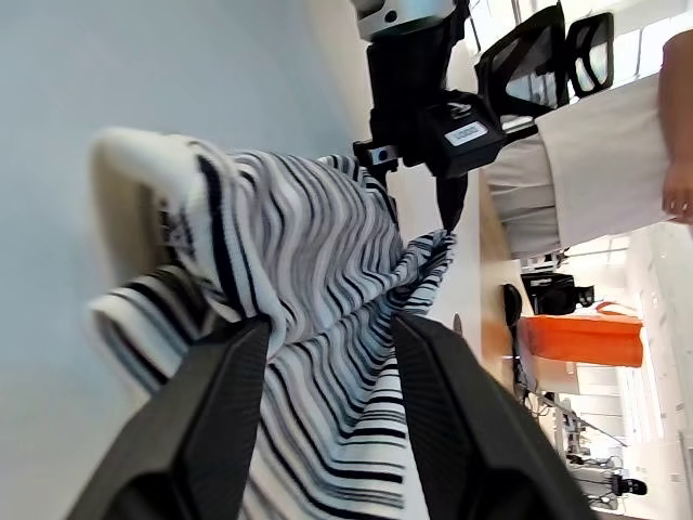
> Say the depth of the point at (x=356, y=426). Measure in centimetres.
approximately 19 centimetres
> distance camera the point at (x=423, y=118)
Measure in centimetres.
approximately 21 centimetres
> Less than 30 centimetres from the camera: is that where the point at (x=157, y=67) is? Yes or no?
yes
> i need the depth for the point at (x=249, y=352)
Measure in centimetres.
approximately 8 centimetres
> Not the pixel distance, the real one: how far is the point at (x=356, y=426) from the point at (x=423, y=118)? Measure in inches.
approximately 8 inches
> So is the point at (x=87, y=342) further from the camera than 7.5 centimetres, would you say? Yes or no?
yes
